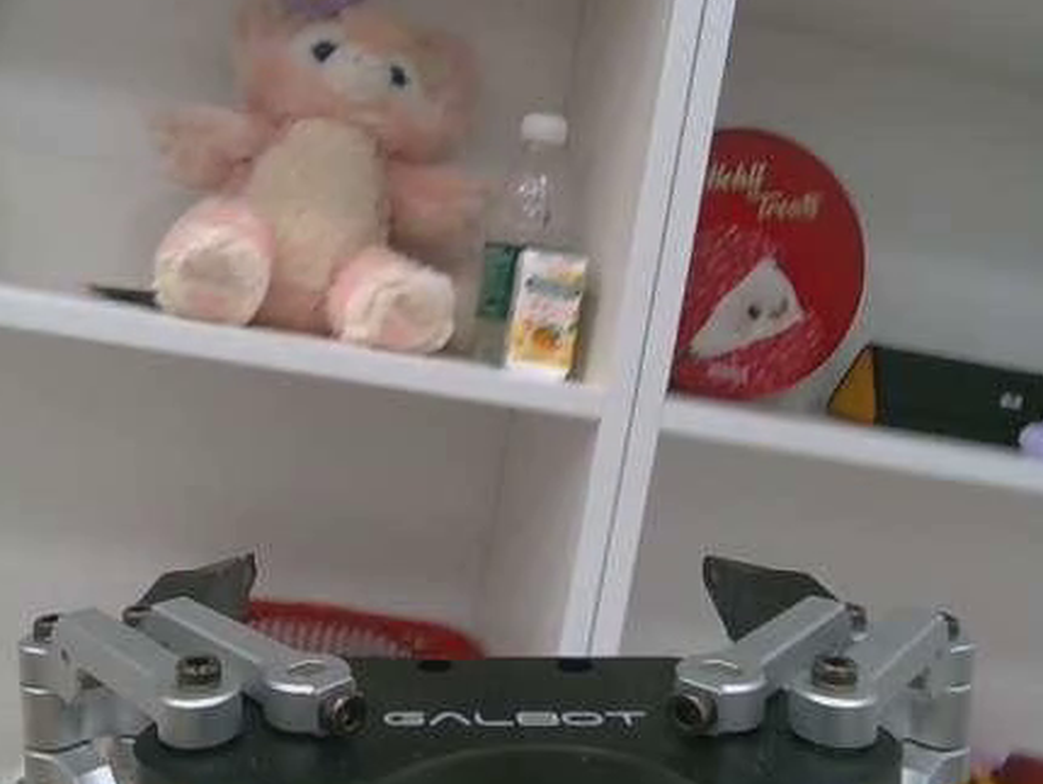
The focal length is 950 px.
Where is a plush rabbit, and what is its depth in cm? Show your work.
Position in the image: (331, 214)
Endpoints: (158, 130), (472, 180)
Size in pixels = √((472 - 158)² + (180 - 130)²) = 318 px
True size ≈ 22.1 cm
Depth = focal length × true size / size in pixels = 950 × 22.1 / 318 = 66.0 cm
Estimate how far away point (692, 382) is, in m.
0.749
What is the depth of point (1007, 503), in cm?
81.3
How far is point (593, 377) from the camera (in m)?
0.599
